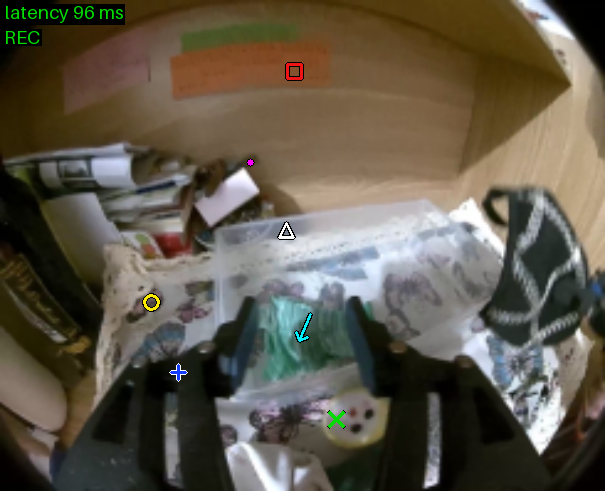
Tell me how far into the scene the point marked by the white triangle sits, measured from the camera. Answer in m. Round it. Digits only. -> 0.25
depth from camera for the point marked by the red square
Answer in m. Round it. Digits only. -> 0.24
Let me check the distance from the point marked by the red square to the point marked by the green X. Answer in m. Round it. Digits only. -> 0.36
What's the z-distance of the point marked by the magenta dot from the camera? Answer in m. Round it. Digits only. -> 0.31
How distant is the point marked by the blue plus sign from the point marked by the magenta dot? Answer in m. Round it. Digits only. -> 0.29
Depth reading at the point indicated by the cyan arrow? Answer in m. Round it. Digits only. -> 0.18
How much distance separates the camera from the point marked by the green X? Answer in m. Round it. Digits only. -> 0.12
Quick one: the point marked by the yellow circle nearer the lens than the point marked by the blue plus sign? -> No
